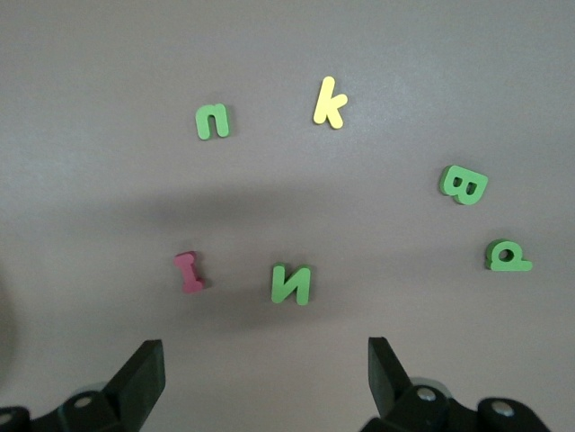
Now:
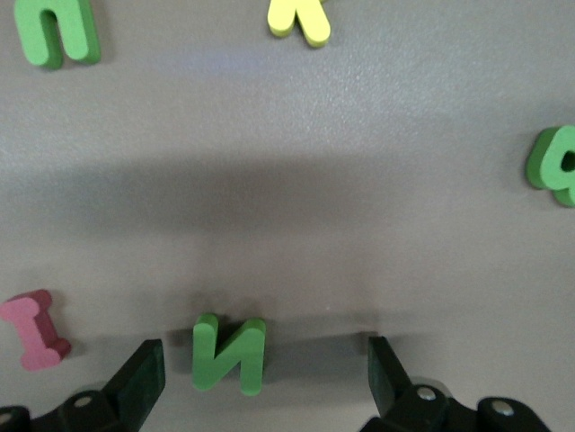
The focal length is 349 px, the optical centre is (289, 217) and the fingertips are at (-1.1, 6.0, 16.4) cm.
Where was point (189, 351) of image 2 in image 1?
[268, 283]
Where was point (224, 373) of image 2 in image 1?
[288, 293]
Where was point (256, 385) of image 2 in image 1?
[305, 300]
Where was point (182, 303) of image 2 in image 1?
[266, 257]
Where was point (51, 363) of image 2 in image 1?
[198, 289]
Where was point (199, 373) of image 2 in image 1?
[275, 293]
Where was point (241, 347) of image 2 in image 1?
[298, 278]
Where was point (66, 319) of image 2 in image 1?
[203, 267]
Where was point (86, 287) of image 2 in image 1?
[215, 249]
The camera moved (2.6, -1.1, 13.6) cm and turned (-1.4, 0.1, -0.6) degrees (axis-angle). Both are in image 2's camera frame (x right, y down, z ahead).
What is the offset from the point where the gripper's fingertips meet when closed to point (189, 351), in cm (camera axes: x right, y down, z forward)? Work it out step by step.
Match in image 1: (268, 283)
Lens distortion: small
Corrected for the turn = (268, 283) rotated by (1.4, -0.1, 0.6) degrees = (267, 274)
Shift in x = 267 - 189 = 78 px
Pixels from centre = 267 - 289 = -22 px
Depth = (focal length * move right - pixels from centre * move ahead) / shift = (349 * 2.6 - (-22) * 13.6) / 78 = (907.4 - (-299.2)) / 78 = 1206.6 / 78 = 15.5 cm
Right of the camera = (x - centre x) * depth / focal length = (189 - 289) * 15.5 / 349 = -4.4 cm
Down from the camera = (y - centre y) * depth / focal length = (351 - 217) * 15.5 / 349 = 6.0 cm
Offset = (right, down, depth) - fingertips = (-4.4, 6.0, 15.5) - (-1.1, 6.0, 16.4) = (-3.3, 0.0, -0.9) cm
Would closing now pinch that exact spot? maybe
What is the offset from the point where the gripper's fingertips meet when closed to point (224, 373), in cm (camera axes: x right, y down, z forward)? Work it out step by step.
Match in image 1: (288, 293)
Lens distortion: small
Corrected for the turn = (288, 293) rotated by (1.4, -0.1, 0.6) degrees = (287, 284)
Shift in y = 284 - 373 = -89 px
Pixels from centre = 284 - 217 = 67 px
Depth = (focal length * move down - pixels from centre * move ahead) / shift = (349 * (-1.1) - 67 * 13.6) / (-89) = (-383.9 - 911.2) / (-89) = -1295.1 / (-89) = 14.6 cm
Right of the camera = (x - centre x) * depth / focal length = (224 - 289) * 14.6 / 349 = -2.7 cm
Down from the camera = (y - centre y) * depth / focal length = (373 - 217) * 14.6 / 349 = 6.5 cm
Offset = (right, down, depth) - fingertips = (-2.7, 6.5, 14.6) - (-1.1, 6.0, 16.4) = (-1.6, 0.5, -1.8) cm
Would closing now pinch that exact spot? yes
